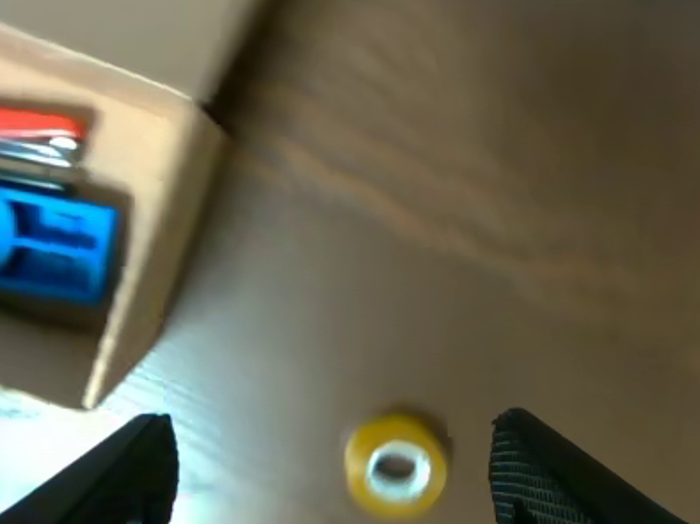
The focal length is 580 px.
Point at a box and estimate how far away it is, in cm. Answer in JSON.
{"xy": [63, 15], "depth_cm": 23.6}
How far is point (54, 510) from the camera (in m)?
0.061
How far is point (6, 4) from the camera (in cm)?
23.1
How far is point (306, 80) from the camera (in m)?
0.328
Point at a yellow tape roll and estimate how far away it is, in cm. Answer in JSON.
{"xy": [395, 450], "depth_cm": 33.4}
